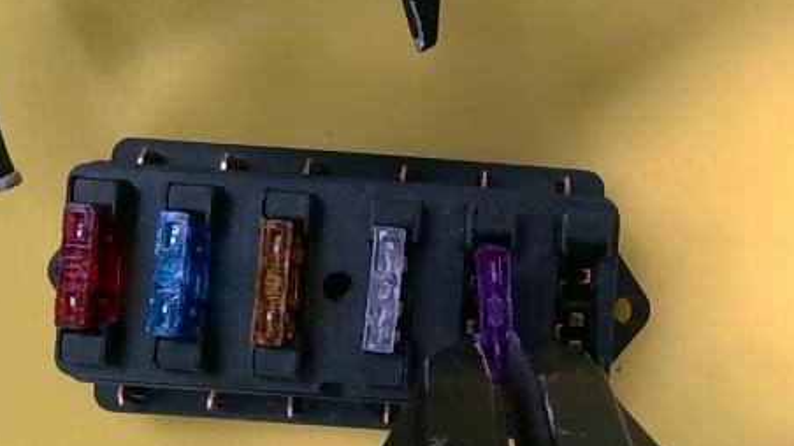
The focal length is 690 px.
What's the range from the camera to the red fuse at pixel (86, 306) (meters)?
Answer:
0.113 meters.
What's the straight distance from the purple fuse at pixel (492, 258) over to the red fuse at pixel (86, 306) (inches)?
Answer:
2.6 inches.
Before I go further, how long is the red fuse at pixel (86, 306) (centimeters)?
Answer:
2.0 centimeters.
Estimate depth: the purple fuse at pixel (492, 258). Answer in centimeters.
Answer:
11.2 centimeters.
